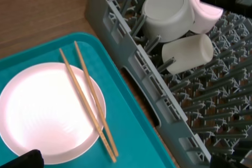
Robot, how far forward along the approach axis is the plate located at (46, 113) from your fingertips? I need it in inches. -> About 8.3 in.
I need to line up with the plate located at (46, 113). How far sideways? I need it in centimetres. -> 15.2 cm to the left or so.
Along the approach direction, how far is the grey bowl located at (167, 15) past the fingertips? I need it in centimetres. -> 30.9 cm from the fingertips.
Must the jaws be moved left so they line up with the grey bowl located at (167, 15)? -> no
